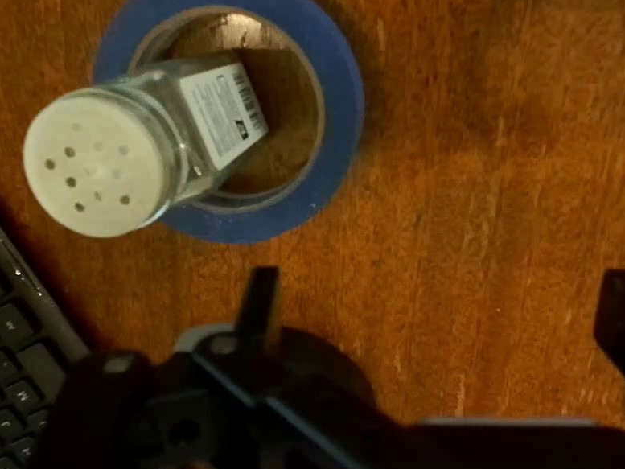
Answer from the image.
From where this photo was taken, how far away is point x=598, y=264 (cm)?
=> Point x=598, y=264 appears at a camera distance of 25.7 centimeters.
From where this photo was taken, how far away is the tape @ x=339, y=108 (cm)?
=> The tape @ x=339, y=108 appears at a camera distance of 22.7 centimeters.
From where this photo was taken, how far away is the upright bottle @ x=195, y=129 (cm)?
=> The upright bottle @ x=195, y=129 appears at a camera distance of 18.9 centimeters.
From where this photo was taken, how far away is point x=582, y=269 (cm)?
=> Point x=582, y=269 appears at a camera distance of 25.9 centimeters.
From where this photo was taken, how far away is point x=263, y=249 (cm)?
=> Point x=263, y=249 appears at a camera distance of 28.1 centimeters.
